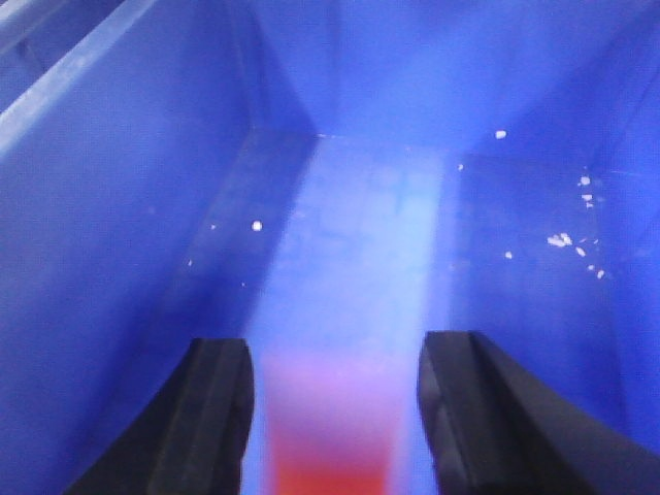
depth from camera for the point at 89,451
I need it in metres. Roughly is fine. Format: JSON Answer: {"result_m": 0.30}
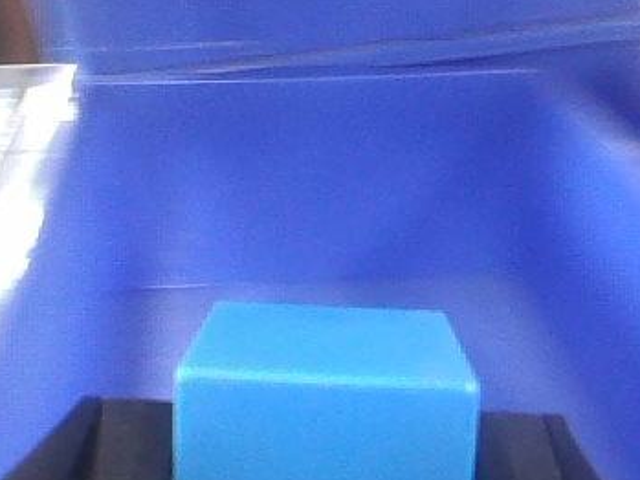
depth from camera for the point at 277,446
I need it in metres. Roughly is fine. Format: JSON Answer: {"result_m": 0.11}
